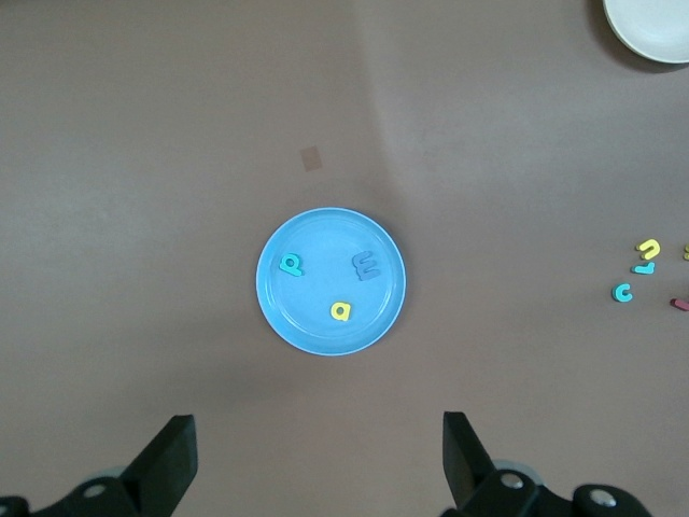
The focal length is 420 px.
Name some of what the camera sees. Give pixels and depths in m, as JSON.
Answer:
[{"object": "blue plate", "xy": [324, 242], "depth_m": 0.566}, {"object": "white plate", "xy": [646, 26], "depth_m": 0.524}]

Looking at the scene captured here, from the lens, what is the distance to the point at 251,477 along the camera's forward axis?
607 mm

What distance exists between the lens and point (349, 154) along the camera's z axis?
0.557 meters

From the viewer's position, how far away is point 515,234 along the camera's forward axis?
565 mm

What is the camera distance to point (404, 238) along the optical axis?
0.568 m

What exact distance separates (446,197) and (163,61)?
1.365ft

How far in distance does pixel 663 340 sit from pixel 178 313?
68.0cm

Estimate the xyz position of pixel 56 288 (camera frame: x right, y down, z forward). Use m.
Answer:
(-0.409, 0.035, 0.580)

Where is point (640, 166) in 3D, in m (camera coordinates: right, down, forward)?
(0.391, -0.129, 0.553)

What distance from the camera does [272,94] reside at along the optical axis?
549 mm

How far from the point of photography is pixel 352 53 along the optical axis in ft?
1.778

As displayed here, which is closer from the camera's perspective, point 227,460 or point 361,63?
point 361,63

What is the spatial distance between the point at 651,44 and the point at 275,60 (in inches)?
18.82

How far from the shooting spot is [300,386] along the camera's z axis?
1.940 ft

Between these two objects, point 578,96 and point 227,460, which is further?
point 227,460

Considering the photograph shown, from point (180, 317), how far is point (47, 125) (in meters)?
0.312

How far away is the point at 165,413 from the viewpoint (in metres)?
0.598

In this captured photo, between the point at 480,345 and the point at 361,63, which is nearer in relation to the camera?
the point at 361,63
